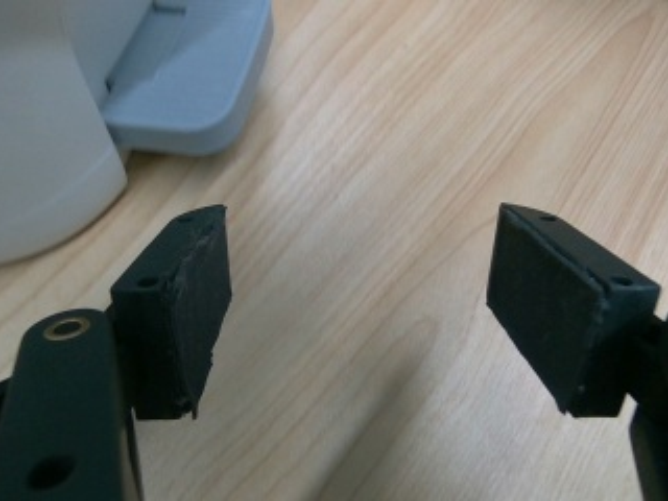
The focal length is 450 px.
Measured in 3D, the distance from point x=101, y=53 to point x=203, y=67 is 3 cm.
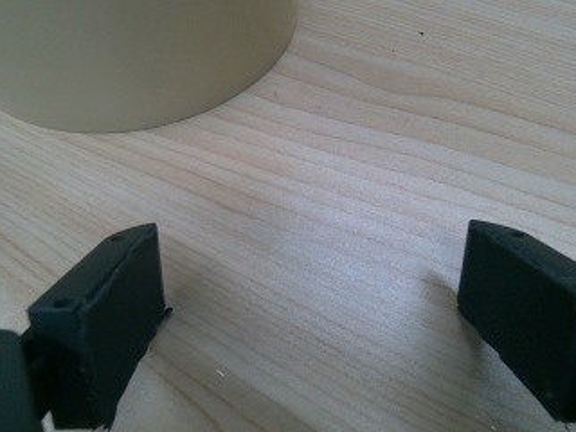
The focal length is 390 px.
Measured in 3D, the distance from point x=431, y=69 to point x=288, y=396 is 12 cm.
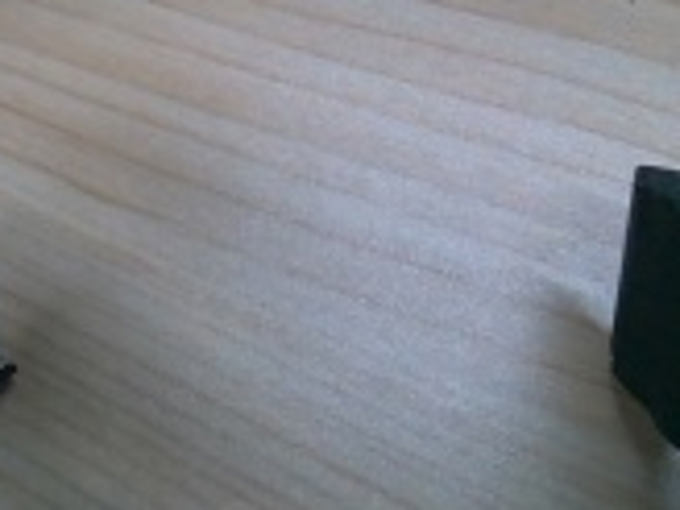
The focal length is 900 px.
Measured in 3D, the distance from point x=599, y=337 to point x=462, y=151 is 3 cm.
